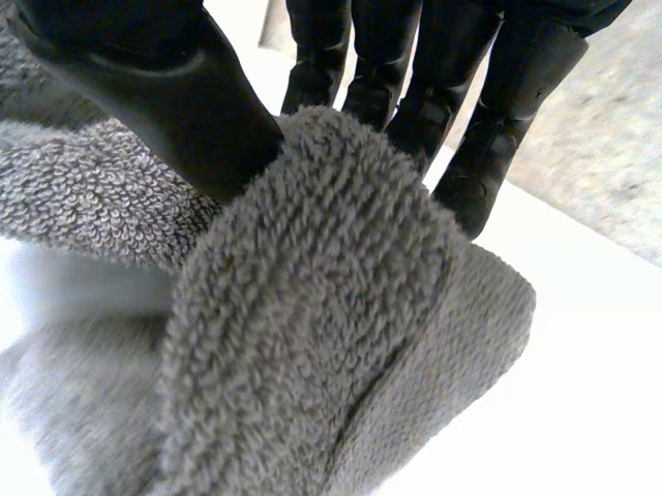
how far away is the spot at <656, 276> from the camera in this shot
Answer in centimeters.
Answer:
Approx. 52.0 centimeters.
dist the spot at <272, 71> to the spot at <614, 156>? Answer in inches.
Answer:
Approx. 22.9 inches.
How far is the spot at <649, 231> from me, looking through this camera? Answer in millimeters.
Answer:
Approx. 552 millimeters.
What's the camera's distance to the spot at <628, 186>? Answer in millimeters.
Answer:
Approx. 556 millimeters.
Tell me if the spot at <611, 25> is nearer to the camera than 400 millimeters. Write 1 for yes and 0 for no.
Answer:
0
